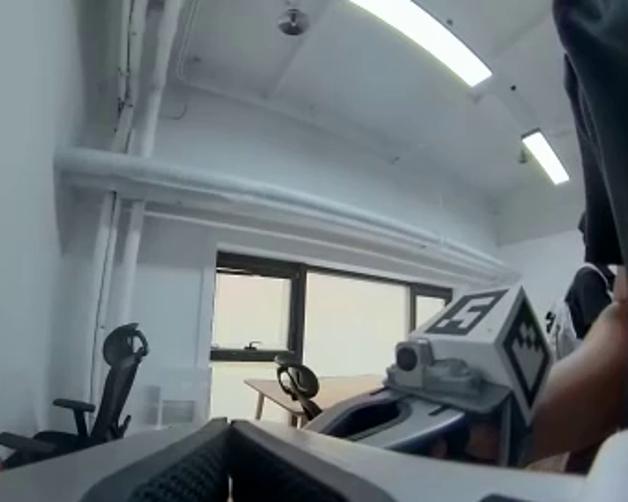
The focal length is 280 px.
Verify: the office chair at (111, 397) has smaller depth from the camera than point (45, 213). Yes.
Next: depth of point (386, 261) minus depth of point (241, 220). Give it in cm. 113 centimeters.
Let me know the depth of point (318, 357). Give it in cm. 279 centimeters.
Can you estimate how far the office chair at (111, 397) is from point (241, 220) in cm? 170 centimeters.
